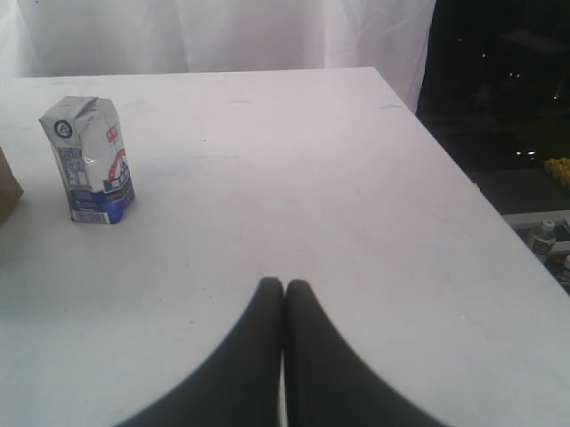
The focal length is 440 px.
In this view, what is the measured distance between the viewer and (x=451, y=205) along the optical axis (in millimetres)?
411

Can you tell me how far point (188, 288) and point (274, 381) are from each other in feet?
0.895

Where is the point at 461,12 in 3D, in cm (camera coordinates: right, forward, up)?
(83.4, 208.0, 84.5)

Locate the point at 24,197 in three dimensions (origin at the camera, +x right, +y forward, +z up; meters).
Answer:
(-0.254, 0.435, -0.004)

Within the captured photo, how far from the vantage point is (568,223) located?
1898 millimetres

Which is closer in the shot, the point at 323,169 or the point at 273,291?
the point at 273,291

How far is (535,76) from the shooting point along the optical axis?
230.7 centimetres

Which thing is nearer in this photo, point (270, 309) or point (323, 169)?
point (270, 309)

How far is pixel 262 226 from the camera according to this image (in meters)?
0.392

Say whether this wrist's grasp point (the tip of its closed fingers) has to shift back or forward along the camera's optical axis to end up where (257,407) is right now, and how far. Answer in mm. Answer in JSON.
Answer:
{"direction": "back", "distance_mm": 57}

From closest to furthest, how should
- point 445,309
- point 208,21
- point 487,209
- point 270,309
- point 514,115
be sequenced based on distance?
point 270,309, point 445,309, point 487,209, point 208,21, point 514,115

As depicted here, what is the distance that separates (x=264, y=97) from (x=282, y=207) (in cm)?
26.3

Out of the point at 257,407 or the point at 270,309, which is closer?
the point at 257,407

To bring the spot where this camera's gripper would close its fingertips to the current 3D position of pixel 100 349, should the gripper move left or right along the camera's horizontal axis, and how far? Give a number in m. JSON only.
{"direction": "left", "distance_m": 0.121}

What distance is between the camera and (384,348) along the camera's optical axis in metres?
0.287

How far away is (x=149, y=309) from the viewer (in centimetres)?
31.9

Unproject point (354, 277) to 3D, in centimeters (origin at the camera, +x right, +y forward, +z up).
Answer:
(5.5, 33.9, -6.5)

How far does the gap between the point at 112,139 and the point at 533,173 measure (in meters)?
2.400

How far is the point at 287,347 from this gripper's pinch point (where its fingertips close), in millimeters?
26

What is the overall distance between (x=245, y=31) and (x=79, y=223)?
490 mm

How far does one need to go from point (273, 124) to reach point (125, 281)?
29.0 centimetres

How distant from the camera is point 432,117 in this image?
7.675ft

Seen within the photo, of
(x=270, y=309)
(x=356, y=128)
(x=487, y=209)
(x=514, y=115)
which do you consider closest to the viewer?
(x=270, y=309)

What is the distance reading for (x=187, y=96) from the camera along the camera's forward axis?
2.094 feet

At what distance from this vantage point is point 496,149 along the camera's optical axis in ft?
7.935

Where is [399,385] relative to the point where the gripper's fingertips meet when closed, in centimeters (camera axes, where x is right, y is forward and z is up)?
(7.0, 14.6, -8.4)

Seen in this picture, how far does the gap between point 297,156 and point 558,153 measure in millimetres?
2425
